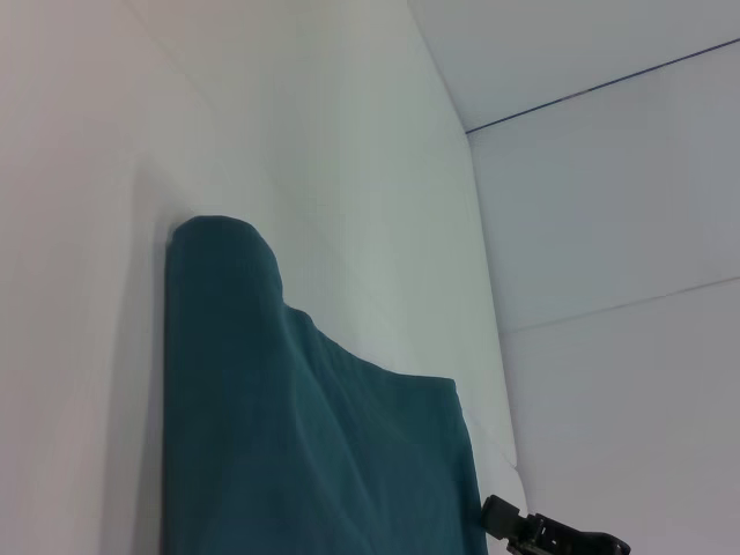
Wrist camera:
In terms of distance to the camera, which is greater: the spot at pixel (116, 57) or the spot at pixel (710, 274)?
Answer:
spot at pixel (710, 274)
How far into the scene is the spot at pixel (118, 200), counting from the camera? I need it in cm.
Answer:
27.7
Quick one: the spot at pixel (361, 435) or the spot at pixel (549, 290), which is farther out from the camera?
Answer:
spot at pixel (549, 290)
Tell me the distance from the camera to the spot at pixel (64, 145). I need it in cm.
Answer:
25.6
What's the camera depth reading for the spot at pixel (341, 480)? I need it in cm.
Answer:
38.3
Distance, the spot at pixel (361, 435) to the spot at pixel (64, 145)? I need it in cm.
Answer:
25.2
